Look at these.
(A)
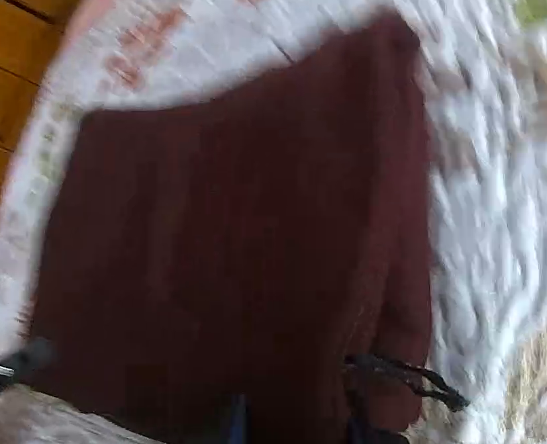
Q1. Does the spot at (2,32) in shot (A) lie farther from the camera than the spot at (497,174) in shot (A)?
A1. yes

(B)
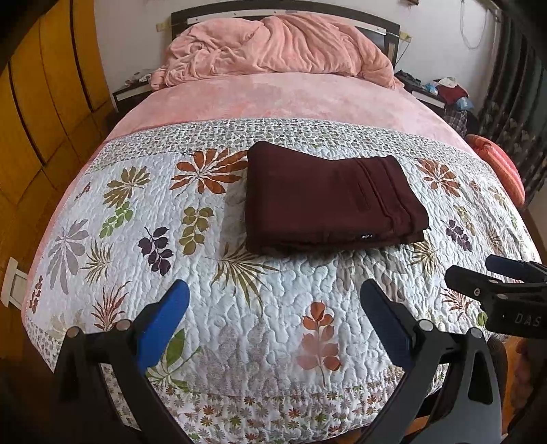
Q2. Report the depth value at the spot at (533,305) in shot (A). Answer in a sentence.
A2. It's about 13.4 cm away.

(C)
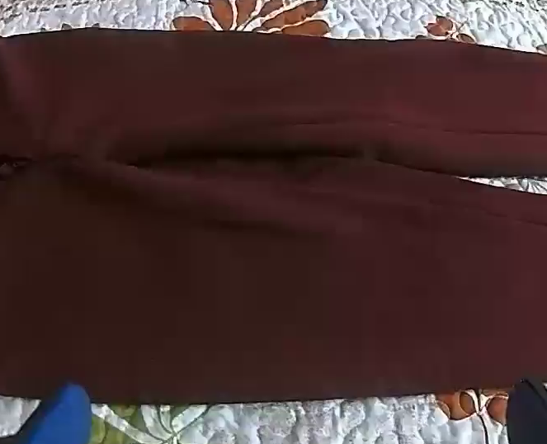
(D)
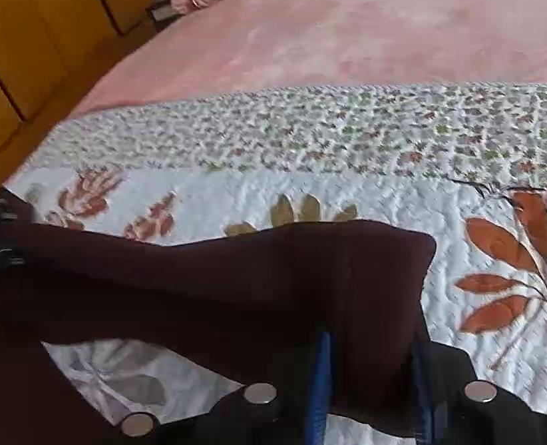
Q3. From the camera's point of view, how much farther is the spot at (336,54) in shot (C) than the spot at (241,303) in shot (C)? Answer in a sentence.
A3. Depth difference is 12.4 cm.

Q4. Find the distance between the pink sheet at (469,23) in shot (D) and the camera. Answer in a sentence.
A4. It's 48.8 cm away.

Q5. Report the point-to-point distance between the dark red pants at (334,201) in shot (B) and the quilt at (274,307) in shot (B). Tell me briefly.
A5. Roughly 16.8 cm in a straight line.

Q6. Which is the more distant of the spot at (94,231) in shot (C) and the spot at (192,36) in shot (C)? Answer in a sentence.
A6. The spot at (192,36) in shot (C) is the farther one.

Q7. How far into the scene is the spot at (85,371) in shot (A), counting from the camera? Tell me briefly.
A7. Looks like 20.6 cm.

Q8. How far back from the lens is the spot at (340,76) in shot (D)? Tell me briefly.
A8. 49.4 cm from the camera.

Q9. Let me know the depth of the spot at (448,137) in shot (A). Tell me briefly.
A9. Depth: 18.3 cm.

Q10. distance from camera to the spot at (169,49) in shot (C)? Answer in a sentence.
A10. Its depth is about 46.0 cm.

